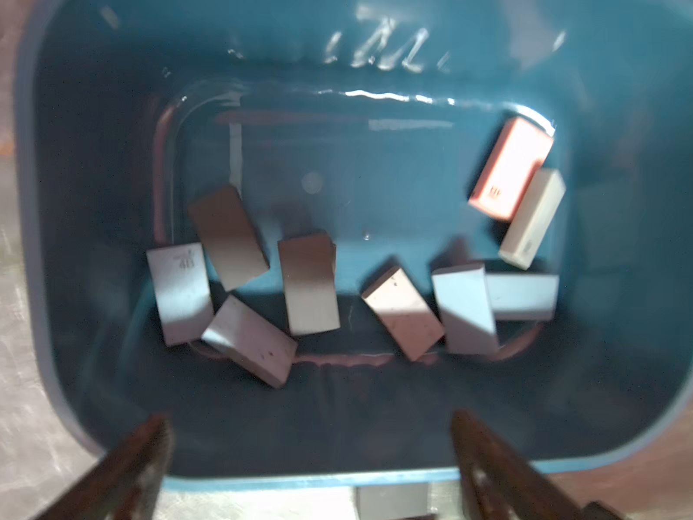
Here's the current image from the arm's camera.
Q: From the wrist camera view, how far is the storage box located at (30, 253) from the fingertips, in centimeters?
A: 9.8
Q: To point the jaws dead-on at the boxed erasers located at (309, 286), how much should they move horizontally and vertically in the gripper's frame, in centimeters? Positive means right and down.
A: (0.0, -1.4)
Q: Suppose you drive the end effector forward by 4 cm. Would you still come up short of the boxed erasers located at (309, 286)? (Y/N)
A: Y
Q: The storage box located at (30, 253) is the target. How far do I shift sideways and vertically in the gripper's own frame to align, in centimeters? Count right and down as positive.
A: (-8.2, -5.1)
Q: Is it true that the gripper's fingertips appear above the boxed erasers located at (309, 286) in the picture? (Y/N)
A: N
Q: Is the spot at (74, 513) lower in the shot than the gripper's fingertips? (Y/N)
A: Y
